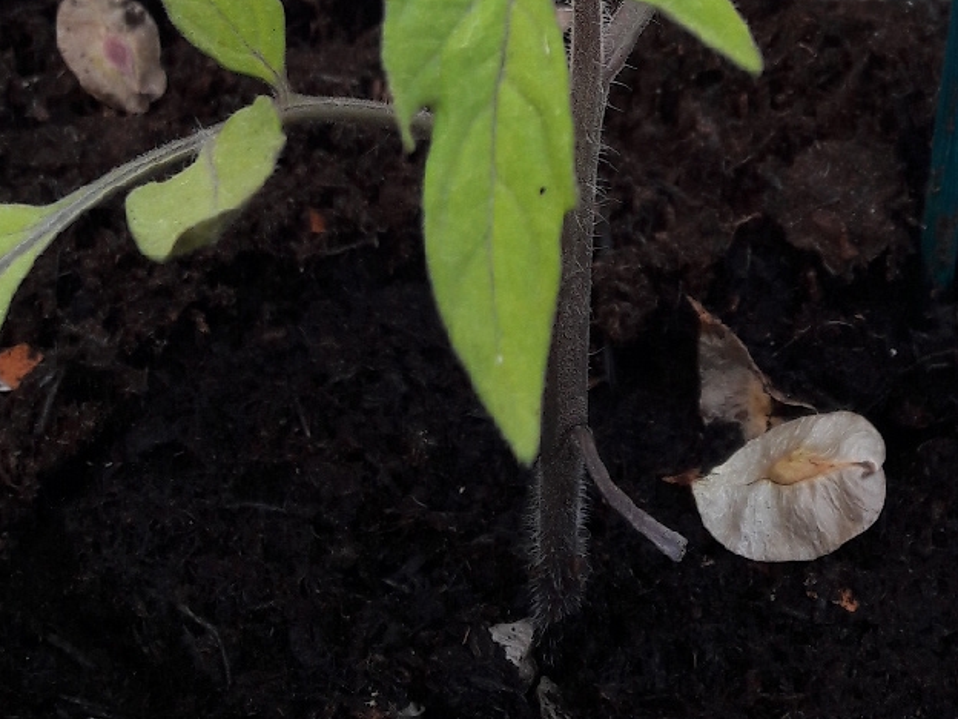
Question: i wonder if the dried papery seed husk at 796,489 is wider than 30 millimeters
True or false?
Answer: false

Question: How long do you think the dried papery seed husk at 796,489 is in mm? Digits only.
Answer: 20

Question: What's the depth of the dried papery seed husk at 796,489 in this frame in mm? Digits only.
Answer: 239

